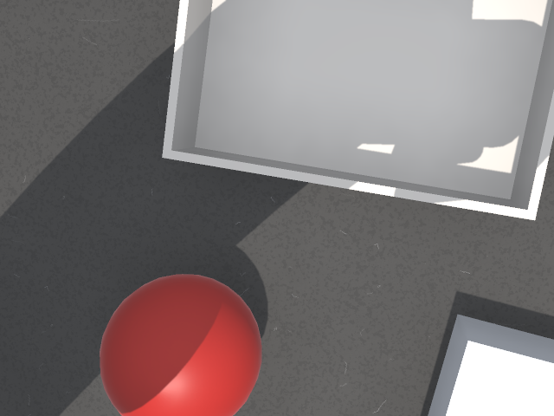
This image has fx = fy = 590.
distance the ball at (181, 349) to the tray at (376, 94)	5 inches
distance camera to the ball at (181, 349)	9 inches
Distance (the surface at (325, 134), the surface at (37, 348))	7 inches
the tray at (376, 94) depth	10 inches
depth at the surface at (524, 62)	9 inches
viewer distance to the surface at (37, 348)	12 inches
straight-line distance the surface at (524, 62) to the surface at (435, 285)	4 inches
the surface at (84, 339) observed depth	12 inches
